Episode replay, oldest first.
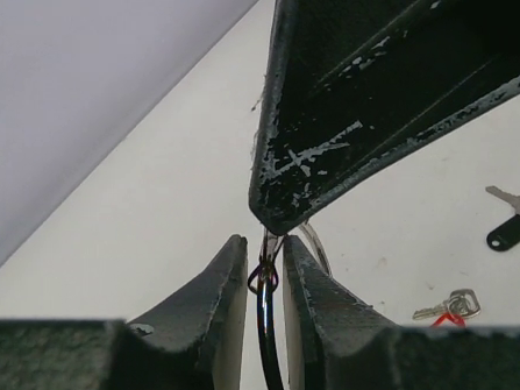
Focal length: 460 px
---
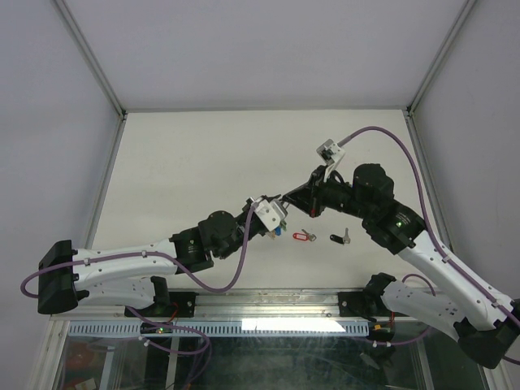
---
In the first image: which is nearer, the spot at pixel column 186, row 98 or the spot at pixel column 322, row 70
the spot at pixel column 322, row 70
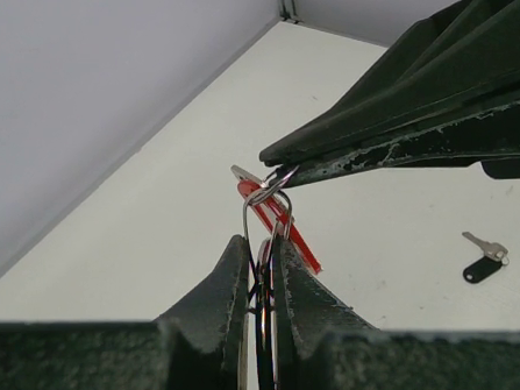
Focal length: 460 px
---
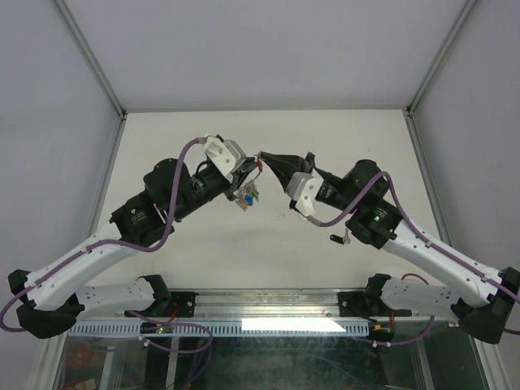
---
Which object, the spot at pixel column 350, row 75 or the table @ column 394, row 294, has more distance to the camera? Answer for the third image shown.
the spot at pixel column 350, row 75
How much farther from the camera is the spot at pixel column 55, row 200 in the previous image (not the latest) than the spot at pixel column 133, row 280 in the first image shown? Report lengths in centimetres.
19.7 cm
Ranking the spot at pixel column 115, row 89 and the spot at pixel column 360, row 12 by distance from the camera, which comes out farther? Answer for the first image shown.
the spot at pixel column 115, row 89
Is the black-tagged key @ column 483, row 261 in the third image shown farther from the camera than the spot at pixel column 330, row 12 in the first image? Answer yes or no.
yes
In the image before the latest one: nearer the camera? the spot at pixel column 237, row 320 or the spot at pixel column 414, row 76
the spot at pixel column 237, row 320
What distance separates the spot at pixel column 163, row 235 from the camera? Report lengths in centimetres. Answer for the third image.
around 65.6 cm
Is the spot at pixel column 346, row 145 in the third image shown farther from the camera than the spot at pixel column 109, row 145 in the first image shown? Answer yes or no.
no
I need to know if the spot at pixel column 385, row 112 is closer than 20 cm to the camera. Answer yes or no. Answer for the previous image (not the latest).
yes
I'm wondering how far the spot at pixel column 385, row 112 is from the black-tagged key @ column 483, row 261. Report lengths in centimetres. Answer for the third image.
around 48.2 cm
